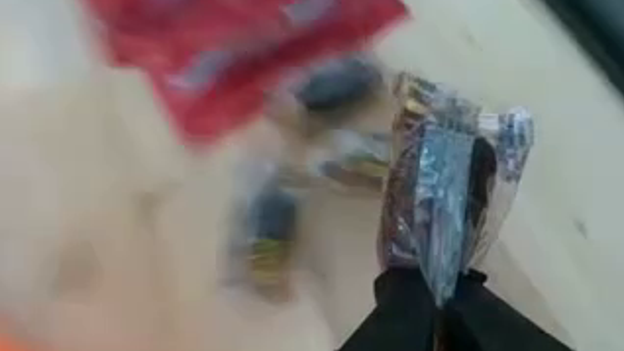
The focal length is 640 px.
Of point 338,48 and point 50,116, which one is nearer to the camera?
point 338,48

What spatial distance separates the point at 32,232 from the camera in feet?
0.892

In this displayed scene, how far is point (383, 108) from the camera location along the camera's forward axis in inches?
10.16

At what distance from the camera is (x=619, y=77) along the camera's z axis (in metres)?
0.242

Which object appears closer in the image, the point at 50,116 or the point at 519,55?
the point at 519,55

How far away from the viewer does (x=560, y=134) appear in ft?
0.778

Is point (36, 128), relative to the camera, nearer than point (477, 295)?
No

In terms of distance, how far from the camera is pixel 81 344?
0.807 ft

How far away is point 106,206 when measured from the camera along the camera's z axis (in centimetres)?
26.9

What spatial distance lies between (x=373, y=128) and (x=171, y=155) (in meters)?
0.085

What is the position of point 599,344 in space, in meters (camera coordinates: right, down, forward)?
(0.097, 0.057, 0.203)

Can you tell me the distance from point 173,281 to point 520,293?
130 millimetres

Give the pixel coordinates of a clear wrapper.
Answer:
(444,185)

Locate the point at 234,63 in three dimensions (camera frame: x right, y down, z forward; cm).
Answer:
(-3.2, -4.8, 28.0)

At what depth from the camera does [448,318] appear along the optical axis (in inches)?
3.49

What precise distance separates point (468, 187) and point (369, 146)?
13.8cm

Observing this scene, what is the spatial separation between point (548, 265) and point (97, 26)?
0.231m

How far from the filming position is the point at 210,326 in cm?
23.7
